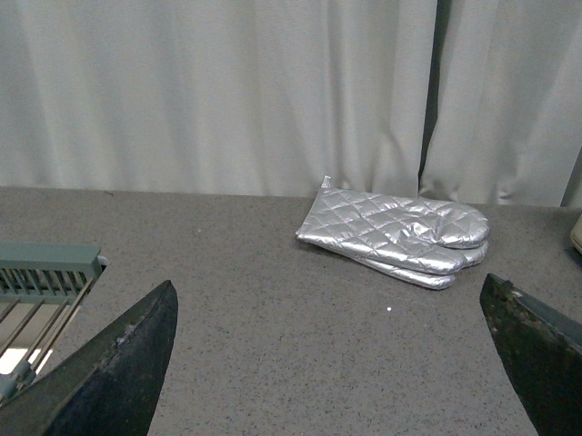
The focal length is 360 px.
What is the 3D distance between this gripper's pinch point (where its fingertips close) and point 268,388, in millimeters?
285

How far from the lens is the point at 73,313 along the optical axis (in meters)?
0.451

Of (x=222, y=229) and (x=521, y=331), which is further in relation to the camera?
(x=222, y=229)

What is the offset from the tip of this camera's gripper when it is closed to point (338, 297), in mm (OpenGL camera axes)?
(49, -74, -349)

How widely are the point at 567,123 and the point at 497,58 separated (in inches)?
6.33

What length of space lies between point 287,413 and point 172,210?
1.268 ft

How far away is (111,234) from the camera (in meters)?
0.543

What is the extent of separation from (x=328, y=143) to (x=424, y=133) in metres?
0.153

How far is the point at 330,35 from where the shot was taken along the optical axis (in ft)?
1.672

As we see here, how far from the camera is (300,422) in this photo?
0.322 m

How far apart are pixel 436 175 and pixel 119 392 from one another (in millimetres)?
617

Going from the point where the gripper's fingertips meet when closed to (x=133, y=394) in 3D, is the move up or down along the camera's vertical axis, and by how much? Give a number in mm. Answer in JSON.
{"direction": "down", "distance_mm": 18}

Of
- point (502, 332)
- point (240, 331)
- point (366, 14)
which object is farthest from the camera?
point (366, 14)

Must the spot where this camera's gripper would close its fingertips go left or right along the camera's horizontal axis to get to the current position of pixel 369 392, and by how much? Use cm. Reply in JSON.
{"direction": "right", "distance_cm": 6.6}

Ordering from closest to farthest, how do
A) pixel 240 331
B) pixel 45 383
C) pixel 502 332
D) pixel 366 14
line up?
1. pixel 45 383
2. pixel 502 332
3. pixel 240 331
4. pixel 366 14

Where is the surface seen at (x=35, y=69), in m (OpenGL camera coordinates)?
(-0.381, 0.229, -0.536)

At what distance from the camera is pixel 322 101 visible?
553 millimetres

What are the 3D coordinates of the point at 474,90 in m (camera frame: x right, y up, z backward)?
(0.270, 0.195, -0.530)

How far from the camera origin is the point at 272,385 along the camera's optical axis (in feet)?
1.150

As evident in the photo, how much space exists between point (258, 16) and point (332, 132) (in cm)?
19.7

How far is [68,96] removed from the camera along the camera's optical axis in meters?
0.557

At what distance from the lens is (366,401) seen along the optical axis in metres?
0.340

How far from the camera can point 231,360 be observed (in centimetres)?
37.2

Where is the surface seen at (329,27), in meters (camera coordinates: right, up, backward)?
(0.054, 0.273, -0.504)

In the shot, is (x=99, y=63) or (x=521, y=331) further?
(x=99, y=63)

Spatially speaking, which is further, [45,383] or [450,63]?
[450,63]

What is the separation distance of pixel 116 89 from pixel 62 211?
21.8cm
